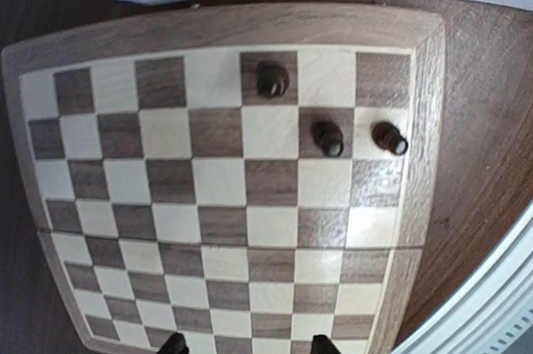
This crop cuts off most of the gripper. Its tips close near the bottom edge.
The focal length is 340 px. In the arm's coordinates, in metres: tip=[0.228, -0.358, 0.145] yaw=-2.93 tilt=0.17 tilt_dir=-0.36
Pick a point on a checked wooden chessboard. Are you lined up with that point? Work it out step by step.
Checked wooden chessboard: at (195, 216)
Spot straight below the gripper: (278, 206)
Offset right in the picture ≈ -0.050 m
Offset up in the picture ≈ -0.011 m
Picture right, in the arm's axes = (cos(yaw), sin(yaw)) = (cos(-2.93), sin(-2.93)) = (-0.978, -0.210)
Picture up, in the arm's axes = (-sin(yaw), cos(yaw)) = (0.210, -0.978)
Move = offset right × picture right + offset up × picture up = -0.050 × (-0.978, -0.210) + (-0.011) × (0.210, -0.978) = (0.047, 0.021) m
New position = tip + move = (0.228, -0.358) + (0.047, 0.021) = (0.275, -0.337) m
Length of the move = √(0.047² + 0.021²) = 0.051 m
Lined up (within 0.02 m)? 0.051 ≥ 0.02, so no
